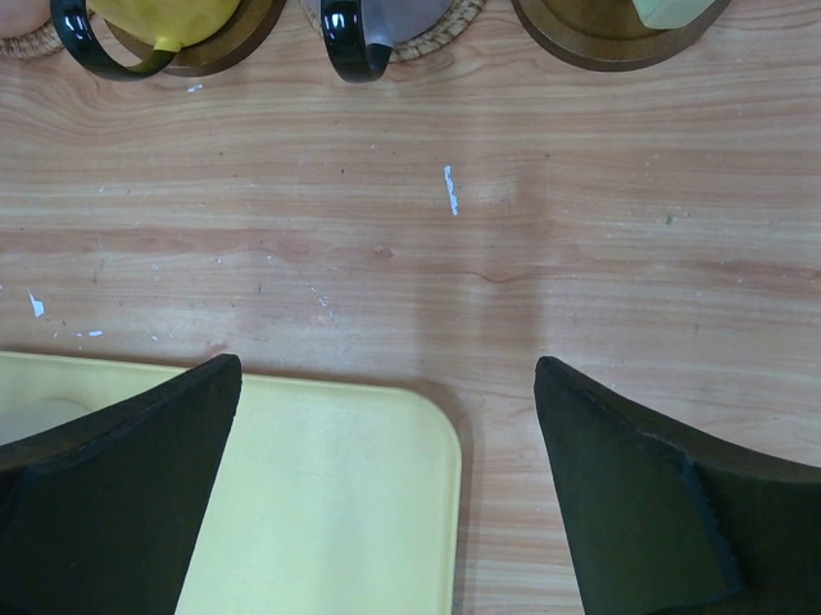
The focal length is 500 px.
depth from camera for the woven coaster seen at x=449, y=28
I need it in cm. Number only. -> 25
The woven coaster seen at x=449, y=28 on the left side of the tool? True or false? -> false
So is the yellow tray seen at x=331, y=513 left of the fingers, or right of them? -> left
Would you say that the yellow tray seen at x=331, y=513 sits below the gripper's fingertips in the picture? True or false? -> true
